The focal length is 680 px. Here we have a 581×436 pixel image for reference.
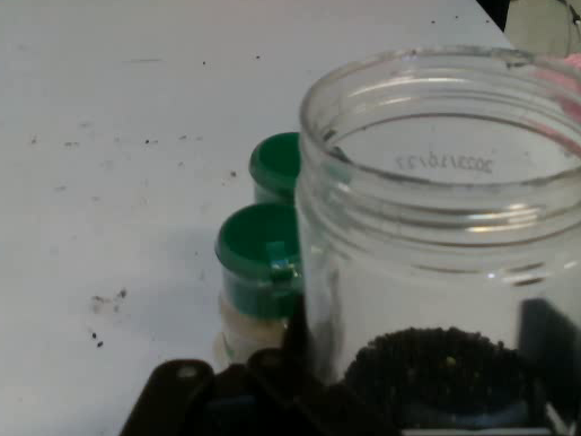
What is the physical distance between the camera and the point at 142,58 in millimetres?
546

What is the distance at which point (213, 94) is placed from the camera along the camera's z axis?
503 mm

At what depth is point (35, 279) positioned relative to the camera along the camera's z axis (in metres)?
0.35

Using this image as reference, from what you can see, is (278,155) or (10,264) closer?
(278,155)

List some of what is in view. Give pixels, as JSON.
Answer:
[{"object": "jar", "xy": [464, 240]}]

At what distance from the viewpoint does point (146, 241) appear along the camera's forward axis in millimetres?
376

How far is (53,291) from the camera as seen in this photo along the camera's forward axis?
34.7cm

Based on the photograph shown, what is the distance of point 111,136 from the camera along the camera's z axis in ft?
1.51

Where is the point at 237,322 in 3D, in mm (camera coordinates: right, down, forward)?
(-18, 35, 232)

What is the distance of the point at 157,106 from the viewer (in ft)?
1.60

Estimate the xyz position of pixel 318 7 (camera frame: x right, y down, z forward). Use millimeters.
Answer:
(26, -193, 623)

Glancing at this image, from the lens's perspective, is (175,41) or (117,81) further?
(175,41)

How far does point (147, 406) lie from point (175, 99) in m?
0.39

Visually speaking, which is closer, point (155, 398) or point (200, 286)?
point (155, 398)

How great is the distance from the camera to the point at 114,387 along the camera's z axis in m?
0.30

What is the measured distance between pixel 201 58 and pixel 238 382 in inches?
17.43

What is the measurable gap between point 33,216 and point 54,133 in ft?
0.29

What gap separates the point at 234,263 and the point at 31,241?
0.20 m
